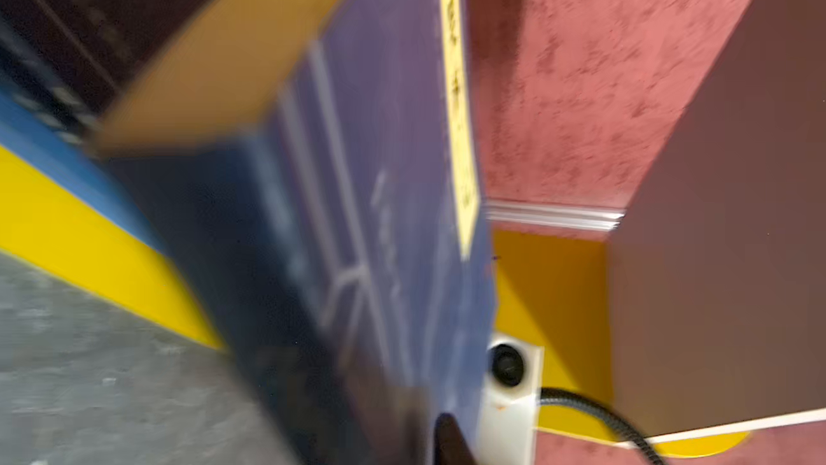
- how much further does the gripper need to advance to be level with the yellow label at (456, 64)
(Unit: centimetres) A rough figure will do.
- 6 centimetres.
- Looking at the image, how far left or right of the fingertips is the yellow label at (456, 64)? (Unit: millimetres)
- Right 19 millimetres.
